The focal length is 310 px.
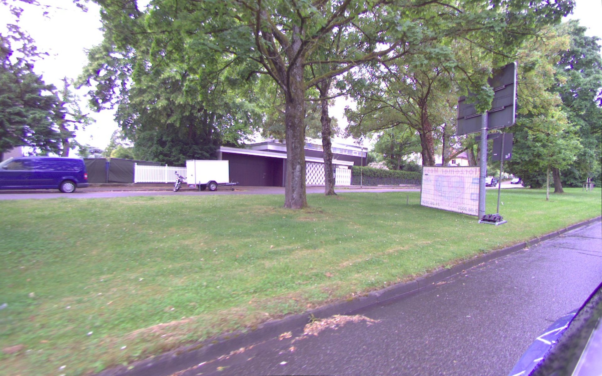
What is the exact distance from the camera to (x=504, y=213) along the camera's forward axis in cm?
1227

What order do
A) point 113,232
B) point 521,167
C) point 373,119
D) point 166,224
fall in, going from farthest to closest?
point 521,167, point 373,119, point 166,224, point 113,232

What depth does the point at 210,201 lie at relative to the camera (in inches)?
465

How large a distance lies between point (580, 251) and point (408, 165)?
51929 mm

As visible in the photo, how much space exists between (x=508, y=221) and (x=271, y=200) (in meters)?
8.76

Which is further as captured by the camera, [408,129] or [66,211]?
[408,129]

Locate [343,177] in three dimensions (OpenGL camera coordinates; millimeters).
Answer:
(5902, 795, -39328)

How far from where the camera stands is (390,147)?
171 ft

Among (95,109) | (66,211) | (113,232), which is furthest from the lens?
(95,109)

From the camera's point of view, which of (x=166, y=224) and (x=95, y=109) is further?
(x=95, y=109)

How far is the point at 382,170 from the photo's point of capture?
4504cm

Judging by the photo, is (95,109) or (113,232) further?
(95,109)

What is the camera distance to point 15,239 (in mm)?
5497

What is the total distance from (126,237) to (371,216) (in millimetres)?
7042

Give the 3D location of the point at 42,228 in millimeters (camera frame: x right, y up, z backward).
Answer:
(-5360, -894, -6545)

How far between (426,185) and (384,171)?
3224 cm

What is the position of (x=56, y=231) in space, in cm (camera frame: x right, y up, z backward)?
(-500, -93, -647)

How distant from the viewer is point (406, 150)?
2164 inches

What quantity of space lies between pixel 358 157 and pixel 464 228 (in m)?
42.9

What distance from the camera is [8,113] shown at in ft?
58.3

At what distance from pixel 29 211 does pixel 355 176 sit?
3584cm

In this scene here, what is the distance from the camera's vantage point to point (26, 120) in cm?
1789

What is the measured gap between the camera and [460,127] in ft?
40.6
